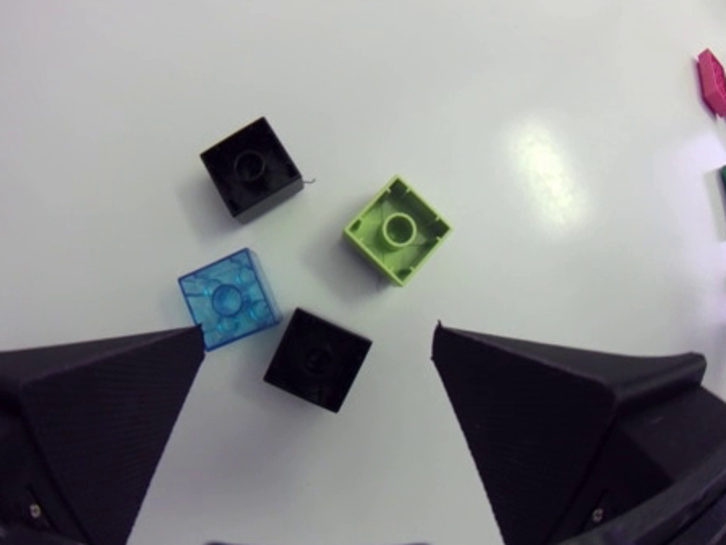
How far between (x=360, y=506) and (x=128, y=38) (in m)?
0.29

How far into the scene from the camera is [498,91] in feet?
0.56

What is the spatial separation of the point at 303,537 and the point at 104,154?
224 mm

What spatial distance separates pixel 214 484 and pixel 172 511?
3.5 centimetres

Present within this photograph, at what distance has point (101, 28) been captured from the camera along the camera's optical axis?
15.1 cm

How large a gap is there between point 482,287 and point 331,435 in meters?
0.10

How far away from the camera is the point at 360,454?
156 millimetres

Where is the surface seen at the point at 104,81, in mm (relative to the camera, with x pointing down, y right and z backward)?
(-107, -145, -150)

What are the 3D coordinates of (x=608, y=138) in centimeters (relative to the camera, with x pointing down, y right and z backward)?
(-7.5, 15.4, -17.8)

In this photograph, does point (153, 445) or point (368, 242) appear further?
point (368, 242)

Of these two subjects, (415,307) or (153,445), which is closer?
(153,445)

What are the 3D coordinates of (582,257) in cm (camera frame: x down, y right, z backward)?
(-0.5, 11.8, -17.1)

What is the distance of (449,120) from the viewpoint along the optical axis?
0.17 meters

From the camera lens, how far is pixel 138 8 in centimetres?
15.4

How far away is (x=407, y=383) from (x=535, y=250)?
88 mm

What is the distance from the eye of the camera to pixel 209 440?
0.15 metres

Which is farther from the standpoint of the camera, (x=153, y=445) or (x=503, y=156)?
(x=503, y=156)

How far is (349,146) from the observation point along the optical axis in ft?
0.53

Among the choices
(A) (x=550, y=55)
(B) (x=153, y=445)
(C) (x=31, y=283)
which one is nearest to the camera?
(B) (x=153, y=445)

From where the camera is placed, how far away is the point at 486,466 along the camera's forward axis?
3.22 inches

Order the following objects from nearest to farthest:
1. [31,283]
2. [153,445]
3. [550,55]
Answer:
[153,445], [31,283], [550,55]

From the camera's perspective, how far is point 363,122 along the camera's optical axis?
16.3 centimetres

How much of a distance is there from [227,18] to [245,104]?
0.06m
